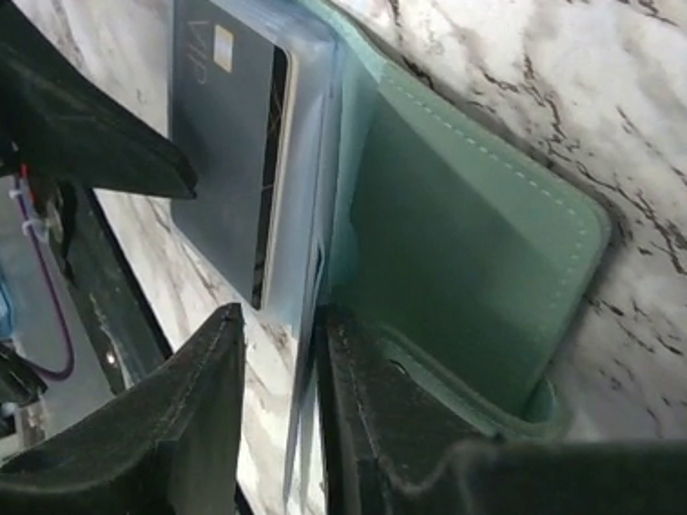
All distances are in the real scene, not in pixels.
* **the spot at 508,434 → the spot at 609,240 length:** 0.042 m
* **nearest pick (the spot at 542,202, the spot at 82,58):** the spot at 542,202
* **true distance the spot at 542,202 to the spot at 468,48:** 0.034 m
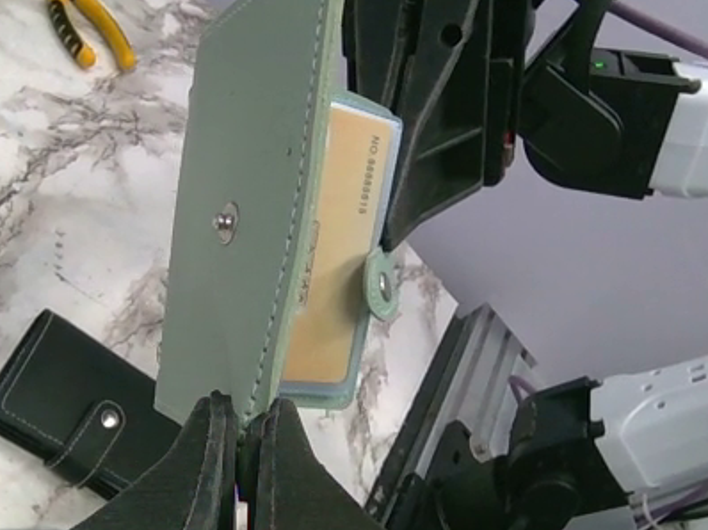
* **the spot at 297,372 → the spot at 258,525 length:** 0.135 m
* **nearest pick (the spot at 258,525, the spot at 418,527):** the spot at 258,525
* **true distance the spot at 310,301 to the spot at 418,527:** 0.348 m
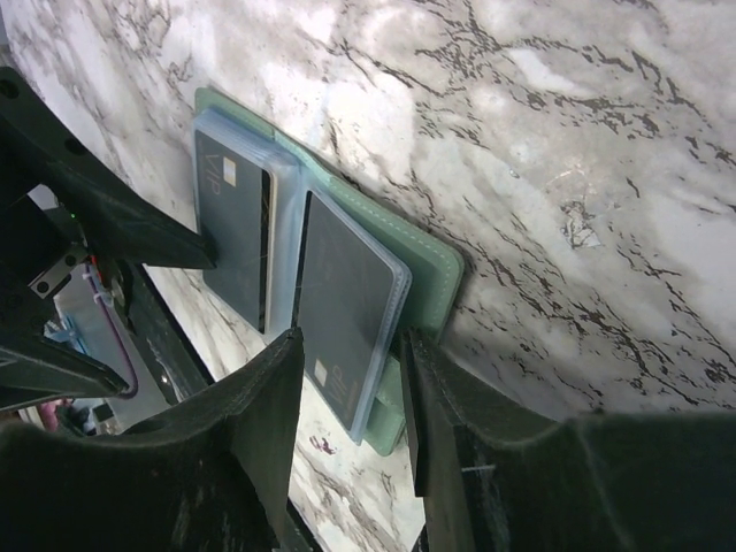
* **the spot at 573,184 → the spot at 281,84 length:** 0.119 m
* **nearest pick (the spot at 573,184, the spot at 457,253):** the spot at 573,184
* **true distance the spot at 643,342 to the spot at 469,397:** 0.049 m
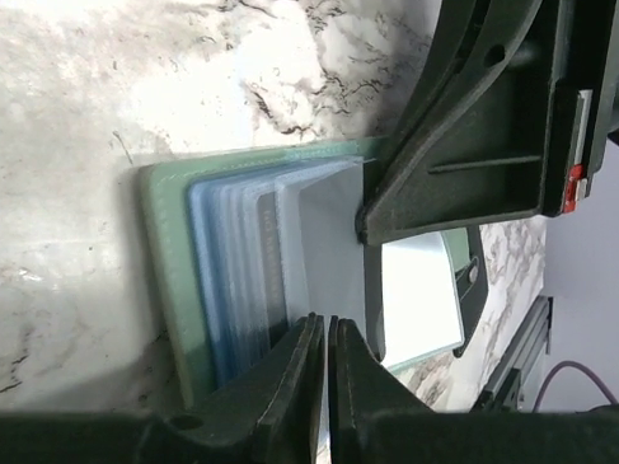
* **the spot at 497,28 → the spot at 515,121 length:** 0.037 m
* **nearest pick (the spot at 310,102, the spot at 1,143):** the spot at 1,143
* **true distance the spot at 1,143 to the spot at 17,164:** 0.004 m
